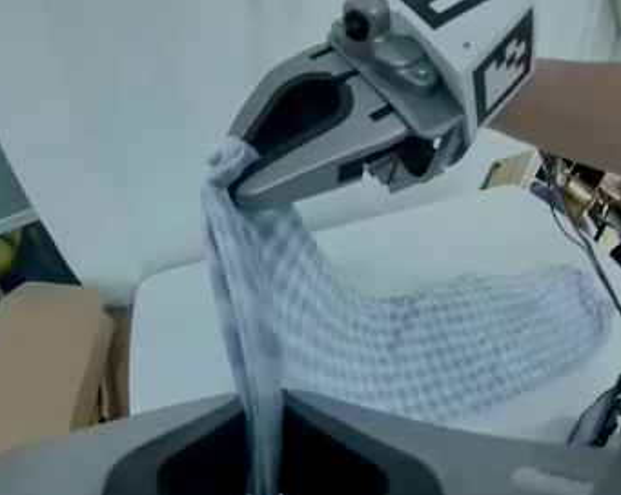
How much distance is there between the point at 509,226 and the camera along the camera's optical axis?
0.663 metres

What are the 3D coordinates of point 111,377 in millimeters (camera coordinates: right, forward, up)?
(-274, 302, -185)

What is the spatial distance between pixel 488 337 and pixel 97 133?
63.5 centimetres

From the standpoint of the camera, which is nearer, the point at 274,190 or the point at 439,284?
the point at 274,190

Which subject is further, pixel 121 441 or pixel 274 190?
pixel 274 190

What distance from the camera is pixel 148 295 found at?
0.404m

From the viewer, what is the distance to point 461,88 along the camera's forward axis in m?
0.113

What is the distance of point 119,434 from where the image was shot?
55 mm

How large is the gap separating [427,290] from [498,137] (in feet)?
2.845

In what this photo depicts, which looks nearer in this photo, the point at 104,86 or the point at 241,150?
the point at 241,150

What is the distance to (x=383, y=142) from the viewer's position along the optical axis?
13.6cm

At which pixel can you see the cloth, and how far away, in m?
[255, 393], 0.087 m

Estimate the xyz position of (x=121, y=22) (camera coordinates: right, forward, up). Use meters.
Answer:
(-0.196, 0.209, 0.253)

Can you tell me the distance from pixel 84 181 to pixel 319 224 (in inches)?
18.41

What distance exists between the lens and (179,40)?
0.865 ft

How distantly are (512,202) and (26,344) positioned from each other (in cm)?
115.1

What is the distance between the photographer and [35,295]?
29.0cm

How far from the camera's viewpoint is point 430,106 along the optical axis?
130 mm
